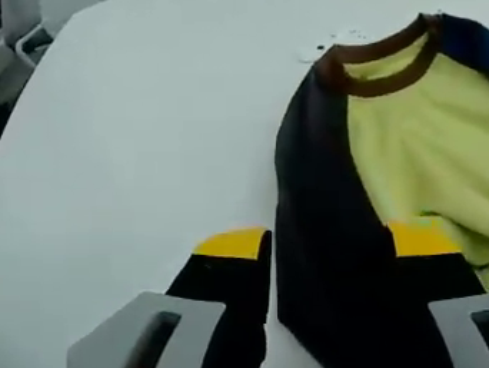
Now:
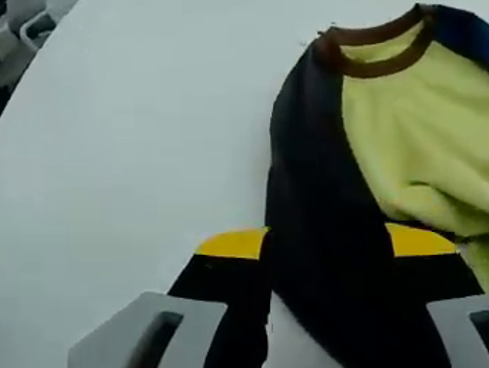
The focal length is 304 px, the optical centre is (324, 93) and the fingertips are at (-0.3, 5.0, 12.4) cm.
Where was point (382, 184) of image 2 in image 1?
[391, 213]
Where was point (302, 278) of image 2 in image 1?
[306, 302]
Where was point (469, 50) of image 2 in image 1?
[476, 62]
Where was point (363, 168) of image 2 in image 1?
[372, 196]
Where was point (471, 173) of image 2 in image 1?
[482, 200]
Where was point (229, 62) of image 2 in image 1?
[228, 83]
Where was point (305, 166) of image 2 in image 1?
[311, 194]
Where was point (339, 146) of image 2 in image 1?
[346, 173]
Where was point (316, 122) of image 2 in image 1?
[322, 149]
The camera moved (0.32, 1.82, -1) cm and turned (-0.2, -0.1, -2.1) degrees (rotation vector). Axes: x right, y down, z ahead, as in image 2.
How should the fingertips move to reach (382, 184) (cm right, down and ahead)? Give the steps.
In image 1: (391, 213)
Lens distortion: too large to triangulate
Depth by eye ≈ 17.7 cm
Right of the camera ≈ 3.5 cm
Down from the camera ≈ 5.5 cm
Offset = (right, down, depth) − fingertips = (3.5, 5.5, 17.7) − (-0.3, 5.0, 12.4) = (3.8, 0.5, 5.3) cm
If I closed now, would that point be between the fingertips? no
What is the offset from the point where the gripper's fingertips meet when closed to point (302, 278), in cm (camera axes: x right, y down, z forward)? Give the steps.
In image 1: (306, 302)
Lens distortion: too large to triangulate
Depth by eye ≈ 13.3 cm
Right of the camera ≈ -1.1 cm
Down from the camera ≈ 9.3 cm
Offset = (right, down, depth) − fingertips = (-1.1, 9.3, 13.3) − (-0.3, 5.0, 12.4) = (-0.8, 4.3, 0.9) cm
If I closed now, would that point be between the fingertips? no
